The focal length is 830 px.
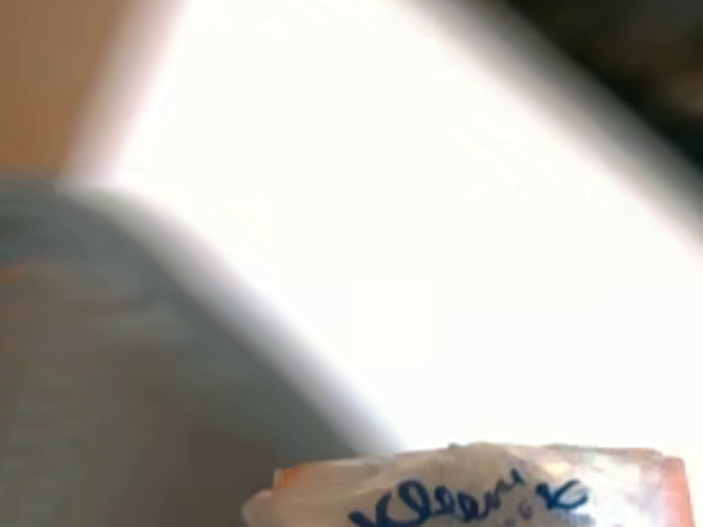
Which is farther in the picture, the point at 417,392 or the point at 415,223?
the point at 417,392

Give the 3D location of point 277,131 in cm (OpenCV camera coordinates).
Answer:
(-5.2, -9.5, 62.9)

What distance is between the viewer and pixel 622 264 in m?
0.514

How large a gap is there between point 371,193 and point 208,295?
0.763 ft

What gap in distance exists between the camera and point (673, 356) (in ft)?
1.679

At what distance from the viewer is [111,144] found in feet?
2.158

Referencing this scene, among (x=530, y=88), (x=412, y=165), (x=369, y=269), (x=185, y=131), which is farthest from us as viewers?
(x=185, y=131)

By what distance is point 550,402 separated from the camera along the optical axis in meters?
0.568

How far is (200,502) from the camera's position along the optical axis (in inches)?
16.78

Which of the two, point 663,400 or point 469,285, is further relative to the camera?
point 469,285

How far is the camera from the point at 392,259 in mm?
606

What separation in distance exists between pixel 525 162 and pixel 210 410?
25.7 cm

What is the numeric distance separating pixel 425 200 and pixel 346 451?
24.9cm

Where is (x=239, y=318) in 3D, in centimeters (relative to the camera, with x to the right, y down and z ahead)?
(-5.0, 2.6, 38.7)

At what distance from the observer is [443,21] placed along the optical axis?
539 millimetres

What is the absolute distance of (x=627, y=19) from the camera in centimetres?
150.0

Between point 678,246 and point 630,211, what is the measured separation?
0.037 meters

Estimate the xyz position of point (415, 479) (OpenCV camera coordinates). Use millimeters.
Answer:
(6, 20, 75)

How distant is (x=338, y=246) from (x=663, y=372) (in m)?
0.251

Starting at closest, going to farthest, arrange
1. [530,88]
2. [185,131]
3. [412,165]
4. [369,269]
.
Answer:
[530,88] < [412,165] < [369,269] < [185,131]

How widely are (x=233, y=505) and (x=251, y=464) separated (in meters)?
0.029

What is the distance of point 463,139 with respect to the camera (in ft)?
1.806

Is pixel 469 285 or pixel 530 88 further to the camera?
pixel 469 285
